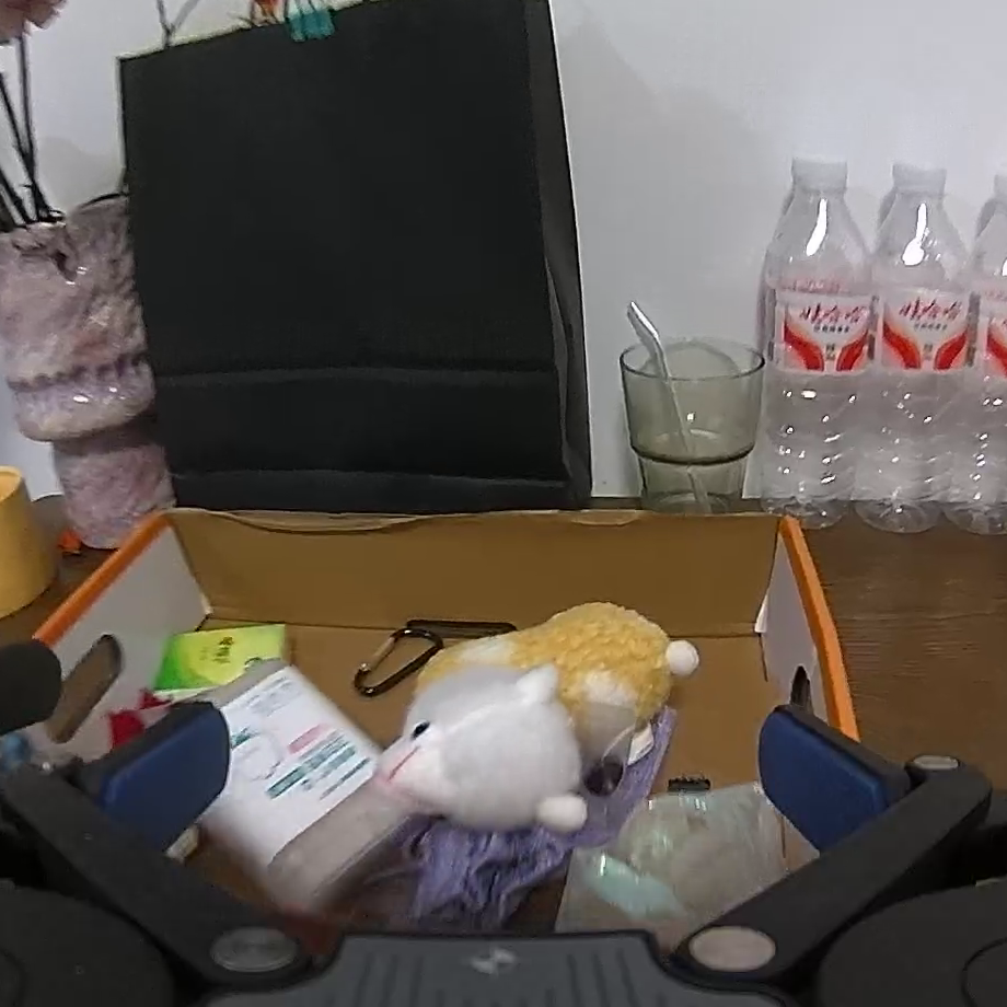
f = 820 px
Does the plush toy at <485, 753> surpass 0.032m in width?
yes
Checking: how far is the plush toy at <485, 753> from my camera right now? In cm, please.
roughly 23.5cm
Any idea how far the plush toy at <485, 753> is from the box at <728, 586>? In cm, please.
roughly 19.7cm
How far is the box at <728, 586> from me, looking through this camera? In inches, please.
roughly 15.3in
